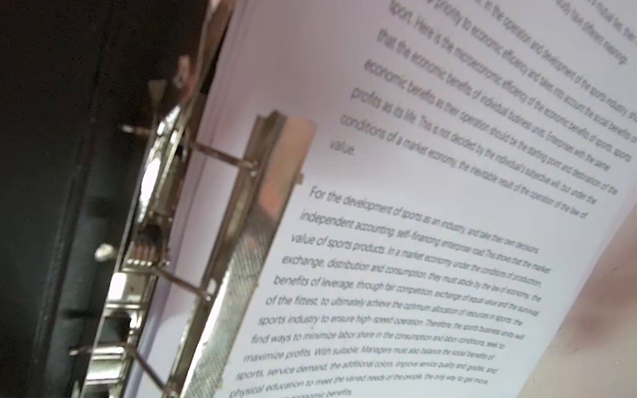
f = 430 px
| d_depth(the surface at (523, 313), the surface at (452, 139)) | 8.1 cm. |
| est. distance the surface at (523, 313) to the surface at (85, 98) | 21.4 cm. |
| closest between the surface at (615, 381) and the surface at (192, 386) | The surface at (192, 386). |
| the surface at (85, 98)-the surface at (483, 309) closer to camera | The surface at (85, 98). |
